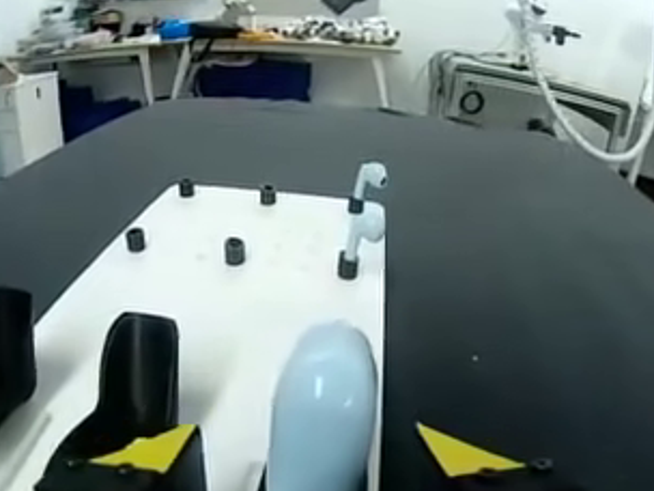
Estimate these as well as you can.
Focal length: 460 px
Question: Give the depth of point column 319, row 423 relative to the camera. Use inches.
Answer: The camera is separated from point column 319, row 423 by 3.5in.

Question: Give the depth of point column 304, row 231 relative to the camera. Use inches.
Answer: The camera is separated from point column 304, row 231 by 11.0in.

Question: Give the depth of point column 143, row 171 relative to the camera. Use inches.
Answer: The camera is separated from point column 143, row 171 by 15.0in.

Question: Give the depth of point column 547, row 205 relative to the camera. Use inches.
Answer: The camera is separated from point column 547, row 205 by 15.1in.

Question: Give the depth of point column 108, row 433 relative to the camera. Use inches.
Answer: The camera is separated from point column 108, row 433 by 4.2in.

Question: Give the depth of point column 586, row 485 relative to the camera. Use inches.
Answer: The camera is separated from point column 586, row 485 by 5.3in.

